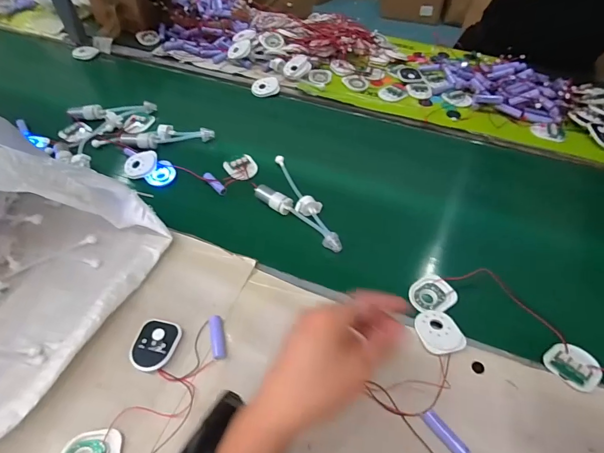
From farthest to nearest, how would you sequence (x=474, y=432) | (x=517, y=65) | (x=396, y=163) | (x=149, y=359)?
(x=517, y=65), (x=396, y=163), (x=149, y=359), (x=474, y=432)

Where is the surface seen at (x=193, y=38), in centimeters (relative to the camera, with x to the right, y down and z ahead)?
(-26.8, -46.3, 91.5)

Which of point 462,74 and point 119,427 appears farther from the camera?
point 462,74

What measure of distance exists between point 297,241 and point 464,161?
1.117 feet

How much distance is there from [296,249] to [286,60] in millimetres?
448

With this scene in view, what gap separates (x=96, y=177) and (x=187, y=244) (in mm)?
139

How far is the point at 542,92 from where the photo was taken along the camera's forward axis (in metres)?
0.711

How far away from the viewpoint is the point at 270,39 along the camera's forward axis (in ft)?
2.803

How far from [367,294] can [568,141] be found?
22.72 inches

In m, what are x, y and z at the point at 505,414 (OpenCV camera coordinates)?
(0.206, 0.190, 0.375)

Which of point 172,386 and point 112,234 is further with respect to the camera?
point 112,234

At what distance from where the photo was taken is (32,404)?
14.33 inches

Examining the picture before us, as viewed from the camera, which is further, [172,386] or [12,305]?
[12,305]

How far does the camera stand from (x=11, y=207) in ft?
1.875

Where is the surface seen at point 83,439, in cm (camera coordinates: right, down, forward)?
(-21.6, 21.1, 36.7)

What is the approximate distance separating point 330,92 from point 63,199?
1.823 feet

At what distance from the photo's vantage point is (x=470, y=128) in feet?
2.336

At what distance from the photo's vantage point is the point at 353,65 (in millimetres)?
842

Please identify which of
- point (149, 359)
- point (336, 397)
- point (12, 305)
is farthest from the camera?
point (12, 305)

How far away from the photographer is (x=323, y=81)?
80.0 centimetres

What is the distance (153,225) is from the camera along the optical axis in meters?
0.497

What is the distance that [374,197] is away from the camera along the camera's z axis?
0.708m

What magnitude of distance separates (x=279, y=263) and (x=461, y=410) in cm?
37.6
